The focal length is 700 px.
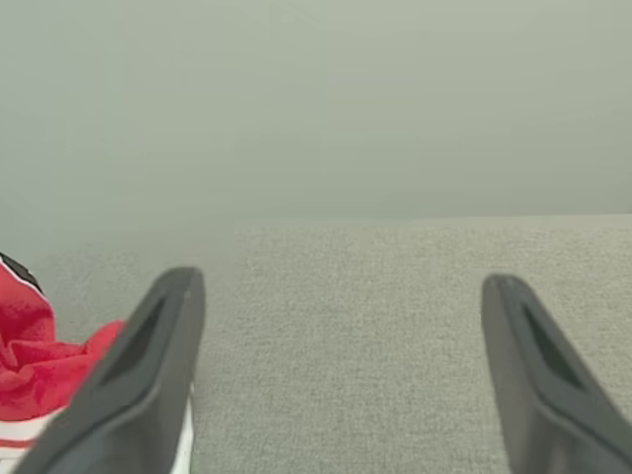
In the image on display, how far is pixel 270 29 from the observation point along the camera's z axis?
0.81m

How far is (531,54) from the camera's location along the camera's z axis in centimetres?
79.7

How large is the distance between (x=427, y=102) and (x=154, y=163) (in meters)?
0.34

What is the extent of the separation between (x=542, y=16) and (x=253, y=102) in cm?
34.3

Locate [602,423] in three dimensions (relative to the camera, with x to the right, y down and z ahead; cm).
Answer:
(3.2, 2.1, 7.8)

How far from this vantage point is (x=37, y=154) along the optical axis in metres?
0.89

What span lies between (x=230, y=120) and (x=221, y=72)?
0.194 feet

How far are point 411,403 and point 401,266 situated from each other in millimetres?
135

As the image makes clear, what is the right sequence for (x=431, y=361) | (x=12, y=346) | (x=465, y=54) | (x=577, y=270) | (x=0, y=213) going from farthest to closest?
(x=0, y=213)
(x=465, y=54)
(x=577, y=270)
(x=431, y=361)
(x=12, y=346)

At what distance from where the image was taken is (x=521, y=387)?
0.09 m

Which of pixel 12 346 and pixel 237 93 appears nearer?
pixel 12 346

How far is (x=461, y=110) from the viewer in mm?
830

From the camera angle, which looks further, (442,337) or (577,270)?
(577,270)

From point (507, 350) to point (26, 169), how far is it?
905 millimetres

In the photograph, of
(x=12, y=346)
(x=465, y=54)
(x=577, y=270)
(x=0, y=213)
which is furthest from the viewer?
(x=0, y=213)

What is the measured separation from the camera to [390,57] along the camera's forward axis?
809mm

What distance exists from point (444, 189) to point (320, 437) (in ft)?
2.00

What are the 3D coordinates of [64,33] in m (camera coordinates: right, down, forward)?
(-0.293, -0.238, 0.822)

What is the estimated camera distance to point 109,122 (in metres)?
0.86

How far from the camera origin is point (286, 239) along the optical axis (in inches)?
19.66

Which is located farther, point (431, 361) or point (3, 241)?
point (3, 241)

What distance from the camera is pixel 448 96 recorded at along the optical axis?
823 millimetres

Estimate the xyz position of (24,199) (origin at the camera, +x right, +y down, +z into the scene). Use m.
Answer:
(-0.382, -0.049, 0.919)
